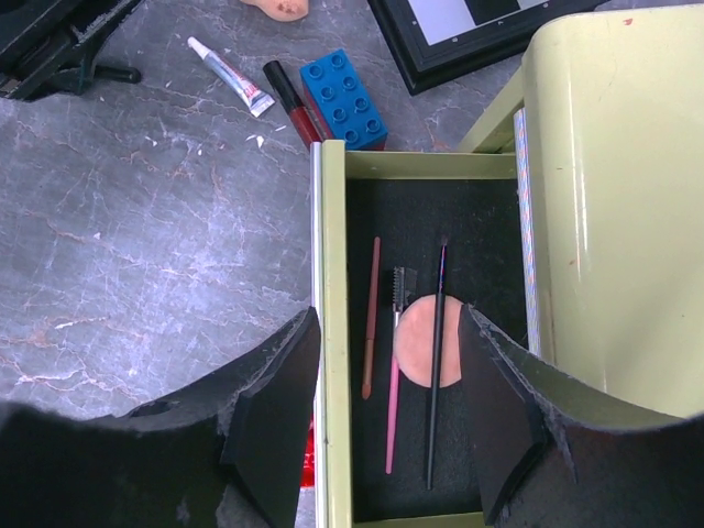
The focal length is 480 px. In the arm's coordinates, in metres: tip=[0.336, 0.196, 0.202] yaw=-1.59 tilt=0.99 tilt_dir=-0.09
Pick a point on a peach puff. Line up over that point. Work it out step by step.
Peach puff: pixel (414, 347)
Spot straight below the gripper: (363, 314)
Offset right in the picture ≈ 0.032 m
Offset up in the picture ≈ -0.020 m
Picture right, in the arm's axes = (cos(yaw), sin(yaw)) = (cos(-1.59), sin(-1.59)) = (-0.019, -1.000)
Picture up, in the arm's axes = (-sin(yaw), cos(yaw)) = (1.000, -0.019)
Move = offset right × picture right + offset up × picture up = 0.032 × (-0.019, -1.000) + (-0.020) × (1.000, -0.019) = (-0.021, -0.032) m
Goal = tip + move = (0.336, 0.196) + (-0.021, -0.032) = (0.315, 0.164) m
Distance to move = √((-0.021)² + (-0.032)²) = 0.038 m
Already lined up (within 0.02 m)? 0.038 ≥ 0.02, so no
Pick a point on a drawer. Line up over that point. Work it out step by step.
Drawer: pixel (331, 330)
Spot straight below the gripper: (363, 314)
Offset right in the picture ≈ -0.020 m
Offset up in the picture ≈ -0.007 m
Picture right, in the arm's axes = (cos(yaw), sin(yaw)) = (cos(-1.59), sin(-1.59)) = (-0.019, -1.000)
Picture up, in the arm's axes = (-sin(yaw), cos(yaw)) = (1.000, -0.019)
Move = offset right × picture right + offset up × picture up = -0.020 × (-0.019, -1.000) + (-0.007) × (1.000, -0.019) = (-0.007, 0.020) m
Goal = tip + move = (0.336, 0.196) + (-0.007, 0.020) = (0.329, 0.216) m
Distance to move = √((-0.007)² + 0.020²) = 0.021 m
Already lined up (within 0.02 m)? 0.021 ≥ 0.02, so no
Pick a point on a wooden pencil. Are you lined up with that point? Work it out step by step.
Wooden pencil: pixel (372, 314)
Spot straight below the gripper: (363, 314)
Offset right in the picture ≈ 0.006 m
Offset up in the picture ≈ 0.001 m
Picture right, in the arm's axes = (cos(yaw), sin(yaw)) = (cos(-1.59), sin(-1.59)) = (-0.019, -1.000)
Picture up, in the arm's axes = (-sin(yaw), cos(yaw)) = (1.000, -0.019)
Move = offset right × picture right + offset up × picture up = 0.006 × (-0.019, -1.000) + 0.001 × (1.000, -0.019) = (0.001, -0.006) m
Goal = tip + move = (0.336, 0.196) + (0.001, -0.006) = (0.337, 0.190) m
Distance to move = √(0.001² + (-0.006)²) = 0.006 m
Lined up (within 0.02 m)? 0.006 < 0.02, so yes
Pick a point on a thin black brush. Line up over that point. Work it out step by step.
Thin black brush: pixel (436, 374)
Spot straight below the gripper: (363, 314)
Offset right in the picture ≈ 0.046 m
Offset up in the picture ≈ -0.037 m
Picture right, in the arm's axes = (cos(yaw), sin(yaw)) = (cos(-1.59), sin(-1.59)) = (-0.019, -1.000)
Picture up, in the arm's axes = (-sin(yaw), cos(yaw)) = (1.000, -0.019)
Move = offset right × picture right + offset up × picture up = 0.046 × (-0.019, -1.000) + (-0.037) × (1.000, -0.019) = (-0.038, -0.045) m
Goal = tip + move = (0.336, 0.196) + (-0.038, -0.045) = (0.298, 0.151) m
Distance to move = √((-0.038)² + (-0.045)²) = 0.059 m
Already lined up (within 0.02 m)? 0.059 ≥ 0.02, so no
